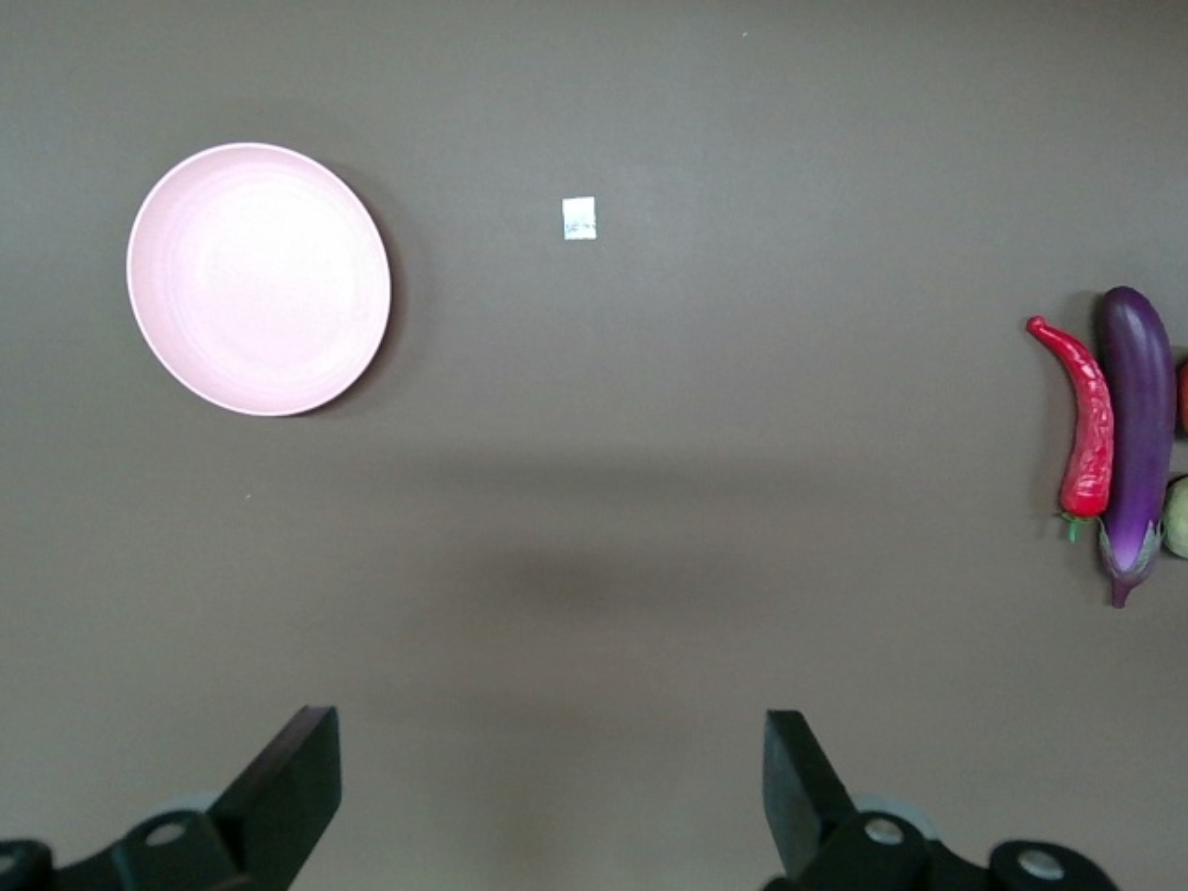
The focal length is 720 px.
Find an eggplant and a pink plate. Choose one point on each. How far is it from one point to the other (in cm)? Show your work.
Eggplant: pixel (1140, 370), depth ≈ 51.6 cm
Pink plate: pixel (257, 260), depth ≈ 55.3 cm
Offset in the image plane ≈ 66.2 cm
Depth offset = 55.3 − 51.6 = 3.7 cm
Total distance = √(offset in the image plane² + depth offset²) = √(66.2² + 3.7²) = 66.3 cm
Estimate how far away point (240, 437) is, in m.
0.583
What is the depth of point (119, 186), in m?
0.550
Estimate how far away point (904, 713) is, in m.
0.609
